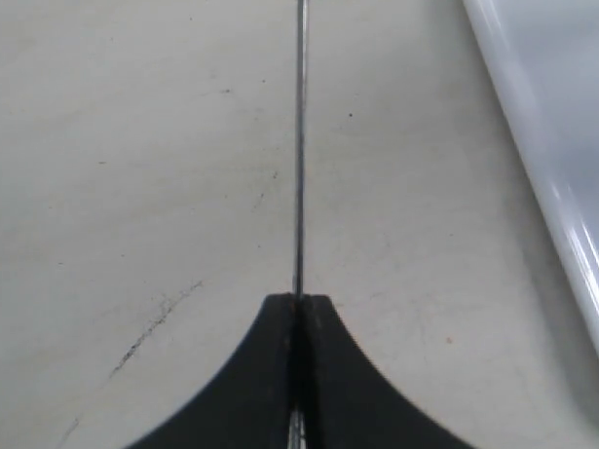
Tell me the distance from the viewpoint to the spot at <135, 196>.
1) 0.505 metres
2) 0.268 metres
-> 2)
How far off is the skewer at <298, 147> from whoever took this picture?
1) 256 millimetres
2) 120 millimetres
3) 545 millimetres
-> 1)
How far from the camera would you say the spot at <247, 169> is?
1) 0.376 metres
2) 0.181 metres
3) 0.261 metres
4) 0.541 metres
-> 3)
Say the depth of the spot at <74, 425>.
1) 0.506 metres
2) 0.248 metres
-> 2)
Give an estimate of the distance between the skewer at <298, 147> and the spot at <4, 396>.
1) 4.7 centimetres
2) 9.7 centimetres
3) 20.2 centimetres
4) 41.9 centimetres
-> 3)
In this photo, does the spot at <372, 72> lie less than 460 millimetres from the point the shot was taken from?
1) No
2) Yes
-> 2)
